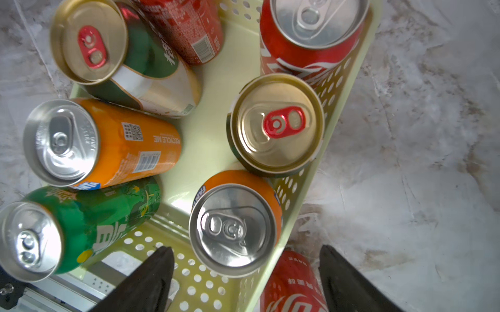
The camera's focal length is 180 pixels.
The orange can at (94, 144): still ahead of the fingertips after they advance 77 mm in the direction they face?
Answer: no
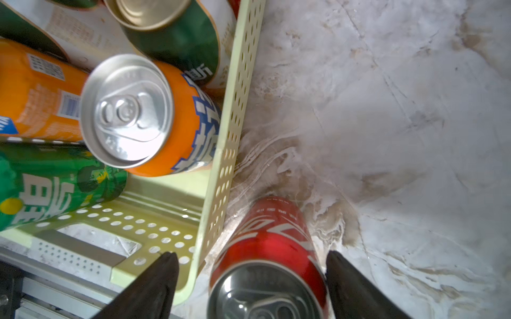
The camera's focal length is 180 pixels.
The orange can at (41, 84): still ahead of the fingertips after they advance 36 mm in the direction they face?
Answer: yes
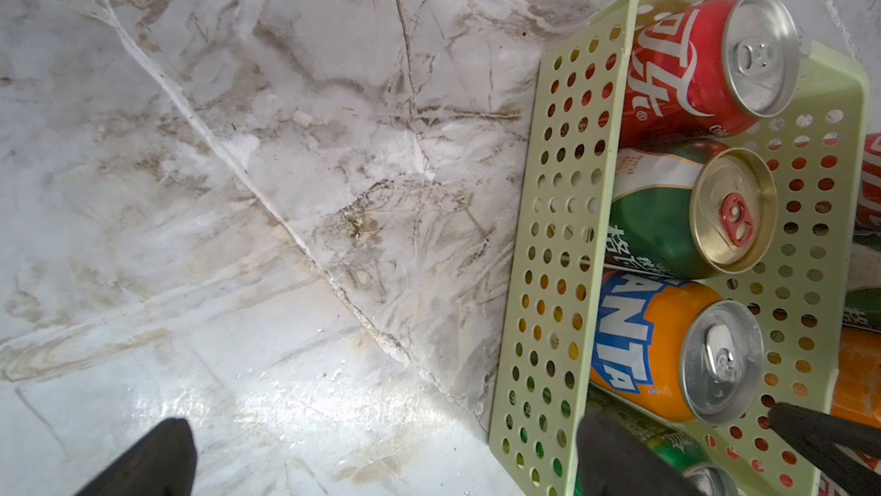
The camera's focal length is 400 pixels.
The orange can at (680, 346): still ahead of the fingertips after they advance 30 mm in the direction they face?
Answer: yes
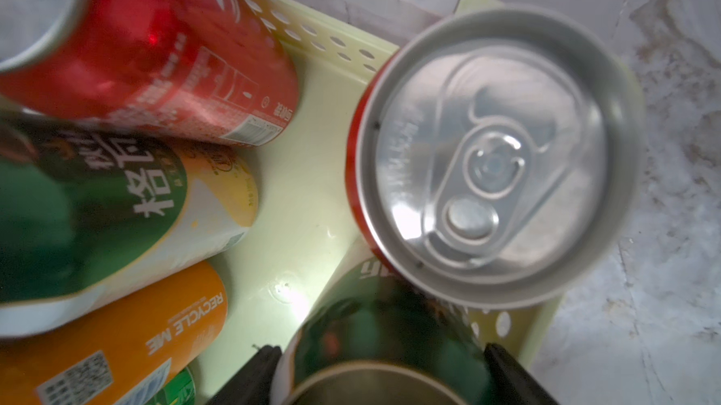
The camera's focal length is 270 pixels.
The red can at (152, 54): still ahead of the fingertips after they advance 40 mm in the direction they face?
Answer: no
